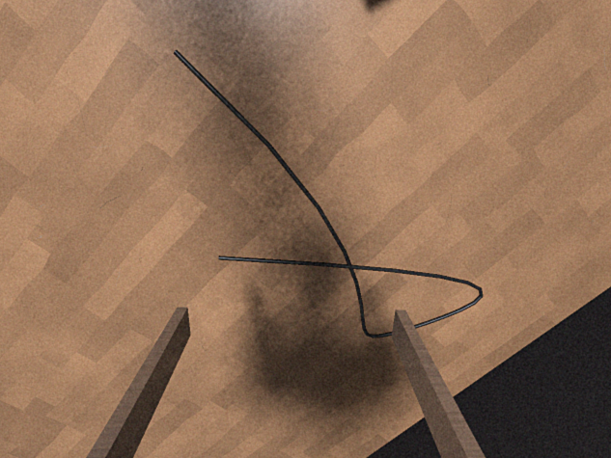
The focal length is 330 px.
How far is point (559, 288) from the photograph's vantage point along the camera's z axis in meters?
0.27

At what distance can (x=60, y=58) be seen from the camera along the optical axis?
187mm

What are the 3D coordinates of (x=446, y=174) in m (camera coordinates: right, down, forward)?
(0.097, -0.038, 0.227)

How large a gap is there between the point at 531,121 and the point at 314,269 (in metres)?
0.18

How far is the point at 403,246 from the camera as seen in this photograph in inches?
9.69

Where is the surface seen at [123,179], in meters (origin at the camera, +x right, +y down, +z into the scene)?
(-0.118, -0.032, 0.215)

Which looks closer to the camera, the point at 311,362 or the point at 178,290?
the point at 178,290

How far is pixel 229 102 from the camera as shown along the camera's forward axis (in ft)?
0.66

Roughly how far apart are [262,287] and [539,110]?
225mm

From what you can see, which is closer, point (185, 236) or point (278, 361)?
point (185, 236)

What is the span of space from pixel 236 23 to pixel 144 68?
0.195ft

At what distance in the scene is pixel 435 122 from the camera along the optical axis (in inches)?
8.42

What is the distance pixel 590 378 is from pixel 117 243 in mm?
641

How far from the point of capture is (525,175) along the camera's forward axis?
23.1 cm

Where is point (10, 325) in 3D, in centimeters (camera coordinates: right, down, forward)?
(-22.2, 7.3, 25.0)

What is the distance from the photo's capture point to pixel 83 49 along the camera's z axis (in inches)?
7.34

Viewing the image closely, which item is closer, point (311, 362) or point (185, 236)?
point (185, 236)

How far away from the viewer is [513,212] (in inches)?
9.50

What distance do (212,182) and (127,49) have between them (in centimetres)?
8.7

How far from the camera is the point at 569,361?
1.696ft

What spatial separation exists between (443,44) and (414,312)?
0.19 meters
